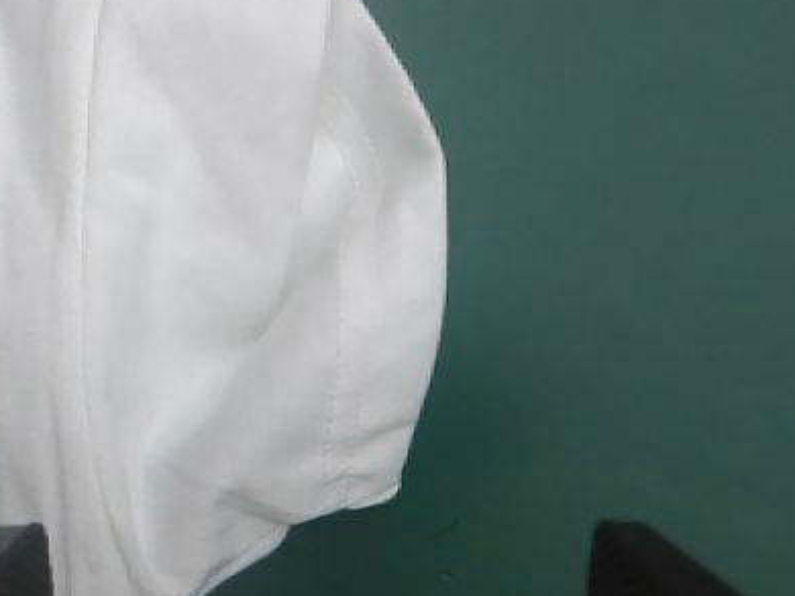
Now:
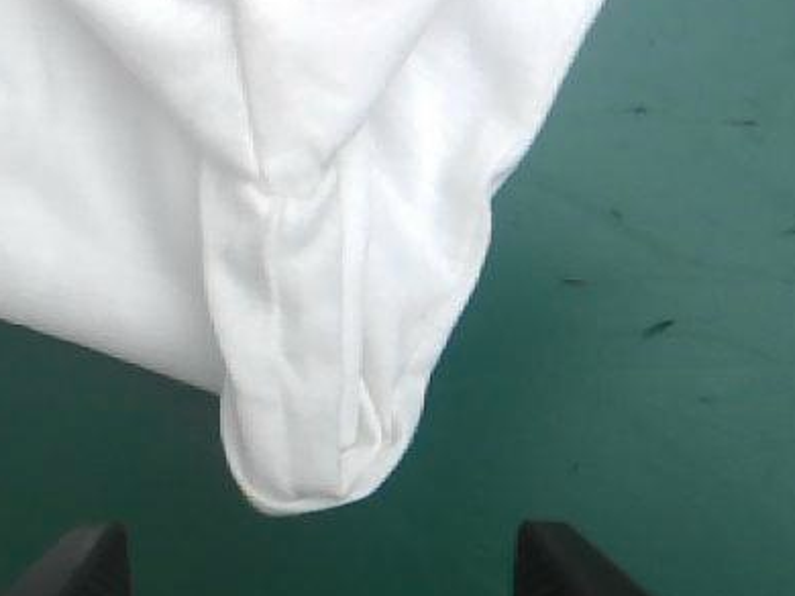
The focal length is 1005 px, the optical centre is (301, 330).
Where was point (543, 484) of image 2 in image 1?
out of view
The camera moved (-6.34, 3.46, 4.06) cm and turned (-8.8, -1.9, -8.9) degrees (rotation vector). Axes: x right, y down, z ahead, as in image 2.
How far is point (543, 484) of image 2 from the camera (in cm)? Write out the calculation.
Match in image 1: out of view, so can't triangulate
Estimated depth ~ 20.7 cm
